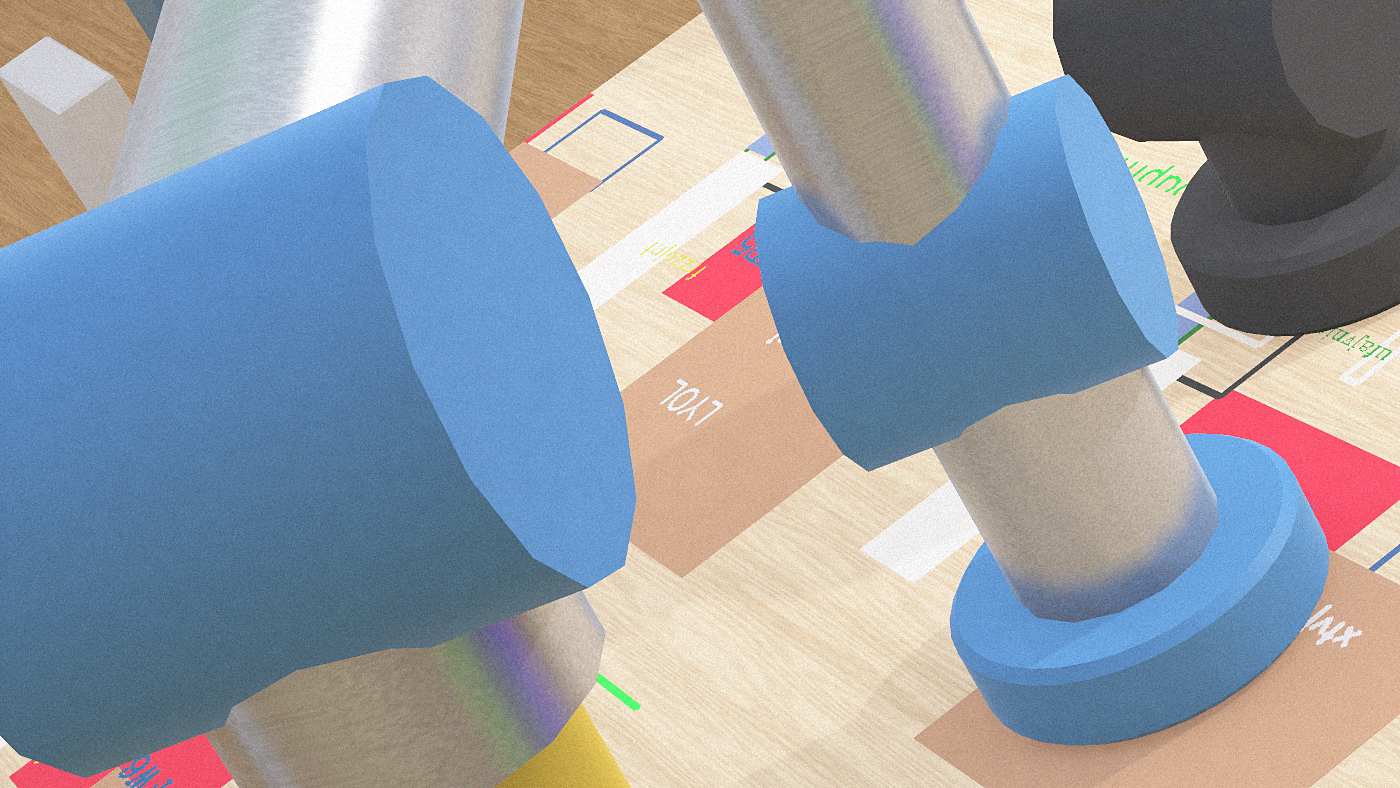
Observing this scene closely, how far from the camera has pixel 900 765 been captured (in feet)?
4.50

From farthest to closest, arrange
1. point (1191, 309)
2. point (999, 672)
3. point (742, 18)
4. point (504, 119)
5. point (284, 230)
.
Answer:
point (1191, 309)
point (999, 672)
point (742, 18)
point (504, 119)
point (284, 230)

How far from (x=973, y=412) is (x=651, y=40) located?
311.1cm

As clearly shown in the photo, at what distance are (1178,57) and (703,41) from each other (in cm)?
56.4

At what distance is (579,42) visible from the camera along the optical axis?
14.615ft

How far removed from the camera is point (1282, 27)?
139.7cm

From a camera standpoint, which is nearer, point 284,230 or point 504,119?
point 284,230

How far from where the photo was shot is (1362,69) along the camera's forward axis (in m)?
1.43

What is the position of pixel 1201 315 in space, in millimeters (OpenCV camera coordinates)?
(193, -30, 1521)

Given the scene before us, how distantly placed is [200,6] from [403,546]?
0.530 feet

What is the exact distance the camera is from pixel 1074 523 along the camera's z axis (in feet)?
4.27

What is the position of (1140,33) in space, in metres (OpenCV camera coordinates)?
(0.160, -0.131, 1.439)

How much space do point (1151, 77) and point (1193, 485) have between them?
0.627ft

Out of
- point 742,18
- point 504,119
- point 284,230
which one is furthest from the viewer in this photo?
point 742,18

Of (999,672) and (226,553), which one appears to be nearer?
(226,553)

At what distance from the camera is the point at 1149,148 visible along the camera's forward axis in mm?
1651

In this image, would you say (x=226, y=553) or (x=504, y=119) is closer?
(x=226, y=553)

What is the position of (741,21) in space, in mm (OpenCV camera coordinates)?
(13, -116, 1236)

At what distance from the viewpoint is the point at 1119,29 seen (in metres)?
1.45

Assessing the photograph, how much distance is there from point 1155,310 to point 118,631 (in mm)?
640

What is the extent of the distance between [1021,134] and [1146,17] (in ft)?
0.66

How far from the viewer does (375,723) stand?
717 mm

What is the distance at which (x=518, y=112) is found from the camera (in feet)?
14.36
